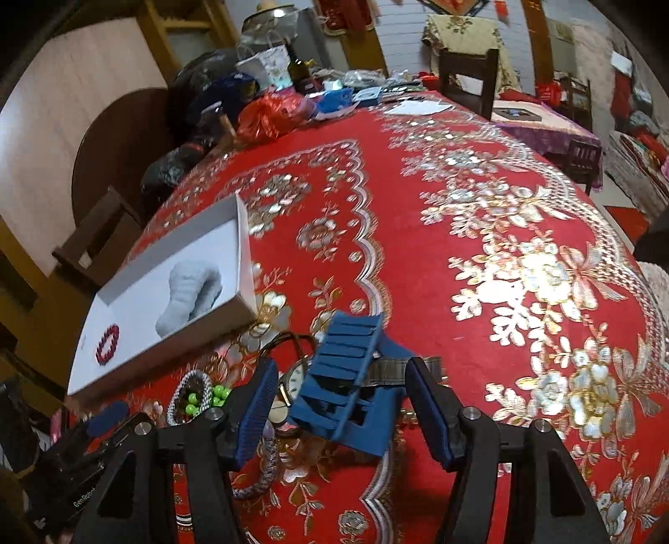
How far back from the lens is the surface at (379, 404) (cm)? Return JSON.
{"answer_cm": 12.5}
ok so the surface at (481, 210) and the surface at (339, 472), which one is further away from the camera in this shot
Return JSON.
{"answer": "surface at (481, 210)"}
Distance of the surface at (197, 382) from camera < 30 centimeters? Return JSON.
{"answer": true}
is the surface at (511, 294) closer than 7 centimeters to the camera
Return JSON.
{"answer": false}
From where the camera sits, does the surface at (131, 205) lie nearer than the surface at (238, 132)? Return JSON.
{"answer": false}
